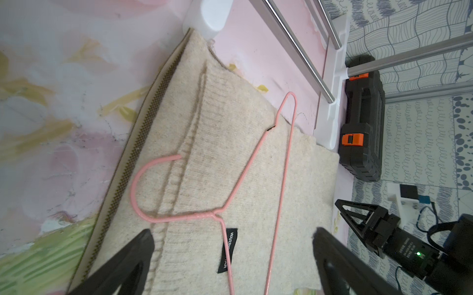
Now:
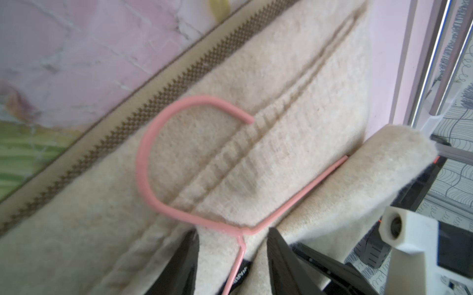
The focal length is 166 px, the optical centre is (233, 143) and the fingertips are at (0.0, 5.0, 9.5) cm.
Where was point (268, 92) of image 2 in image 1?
[177, 138]
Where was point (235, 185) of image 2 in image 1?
[188, 192]
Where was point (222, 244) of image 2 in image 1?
[204, 226]
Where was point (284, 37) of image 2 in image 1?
[167, 112]
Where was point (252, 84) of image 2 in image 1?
[164, 142]
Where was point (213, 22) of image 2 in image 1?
[131, 124]
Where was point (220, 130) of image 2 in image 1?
[161, 172]
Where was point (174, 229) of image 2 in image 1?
[166, 231]
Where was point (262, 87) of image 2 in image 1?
[172, 139]
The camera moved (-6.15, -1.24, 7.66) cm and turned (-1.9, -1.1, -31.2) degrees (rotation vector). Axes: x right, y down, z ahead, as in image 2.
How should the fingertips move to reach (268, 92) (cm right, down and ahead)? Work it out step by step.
Match in image 1: (177, 138)
Lens distortion: small
With the camera's turn undone = (177, 138) rotated by (1.9, 1.1, 31.2) degrees = (192, 105)
Disparity in x = 192 − 268 = -76 px
Pixels from centre = 192 − 233 = -41 px
Depth = (focal length × move right − pixels from centre × move ahead) ÷ disparity = (166 × (-6.15) − (-41) × 7.66) ÷ (-76) = (-1020.9 − (-314.06)) ÷ (-76) = -706.84 ÷ (-76) = 9.3 cm
Right of the camera ≈ 1.9 cm
Down from the camera ≈ -2.7 cm
From the fingertips = (right, down, depth) − fingertips = (1.9, -2.7, 9.3) − (0.0, 5.0, 9.5) = (1.9, -7.7, -0.2) cm
Would the fingertips close on that exact spot? no
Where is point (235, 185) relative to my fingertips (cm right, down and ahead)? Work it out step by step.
Match in image 1: (188, 192)
Lens distortion: small
With the camera's turn undone = (188, 192) rotated by (1.9, 1.1, 31.2) degrees = (174, 157)
Disparity in x = 174 − 235 = -61 px
Pixels from centre = 174 − 233 = -59 px
Depth = (focal length × move right − pixels from centre × move ahead) ÷ disparity = (166 × (-6.15) − (-59) × 7.66) ÷ (-61) = (-1020.9 − (-451.94)) ÷ (-61) = -568.96 ÷ (-61) = 9.3 cm
Right of the camera ≈ 0.1 cm
Down from the camera ≈ 2.2 cm
From the fingertips = (right, down, depth) − fingertips = (0.1, 2.2, 9.3) − (0.0, 5.0, 9.5) = (0.1, -2.8, -0.2) cm
Would the fingertips close on that exact spot? no
